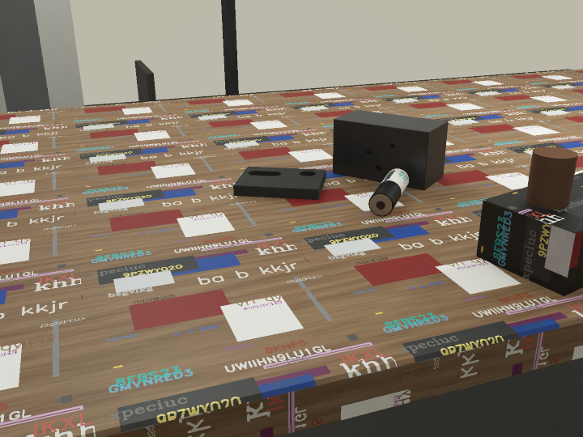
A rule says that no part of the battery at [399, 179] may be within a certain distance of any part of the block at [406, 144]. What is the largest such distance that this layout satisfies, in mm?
9

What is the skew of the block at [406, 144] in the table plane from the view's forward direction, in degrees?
56

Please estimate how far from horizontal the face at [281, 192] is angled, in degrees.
88

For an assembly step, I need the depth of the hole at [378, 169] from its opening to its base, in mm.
6

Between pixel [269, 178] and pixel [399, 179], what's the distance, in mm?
121

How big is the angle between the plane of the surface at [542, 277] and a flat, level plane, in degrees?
90

